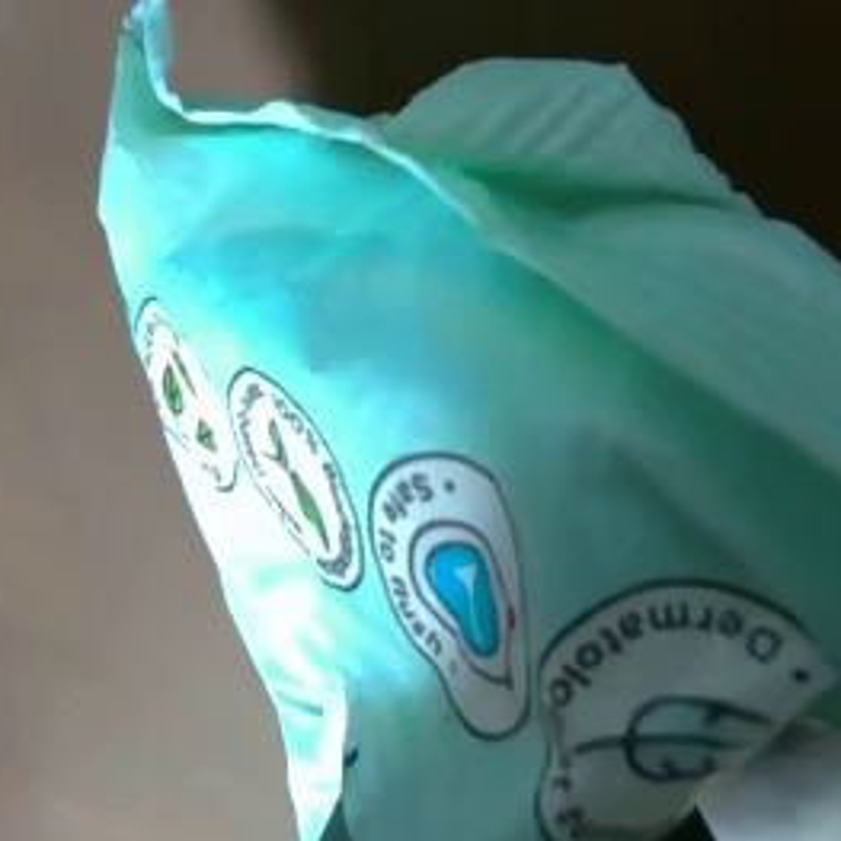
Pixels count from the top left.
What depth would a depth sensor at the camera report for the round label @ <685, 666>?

approx. 63 mm

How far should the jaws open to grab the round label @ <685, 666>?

approx. 12 mm

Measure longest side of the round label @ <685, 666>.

approx. 18 mm

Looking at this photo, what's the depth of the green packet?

approx. 64 mm

